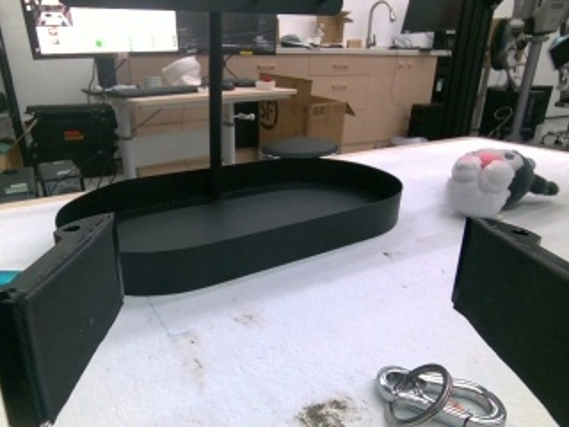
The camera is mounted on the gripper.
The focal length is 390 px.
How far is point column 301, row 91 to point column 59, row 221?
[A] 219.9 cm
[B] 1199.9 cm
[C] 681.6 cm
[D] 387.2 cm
A
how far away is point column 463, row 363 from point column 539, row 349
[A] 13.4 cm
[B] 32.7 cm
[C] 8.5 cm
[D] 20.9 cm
A
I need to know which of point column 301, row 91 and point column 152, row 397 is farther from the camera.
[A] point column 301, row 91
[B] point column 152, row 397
A
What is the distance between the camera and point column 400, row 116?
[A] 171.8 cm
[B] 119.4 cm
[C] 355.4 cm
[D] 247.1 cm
C
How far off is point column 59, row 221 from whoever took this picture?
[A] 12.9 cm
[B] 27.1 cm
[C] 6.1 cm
B
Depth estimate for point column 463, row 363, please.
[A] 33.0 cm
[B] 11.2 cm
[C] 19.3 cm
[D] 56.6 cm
C
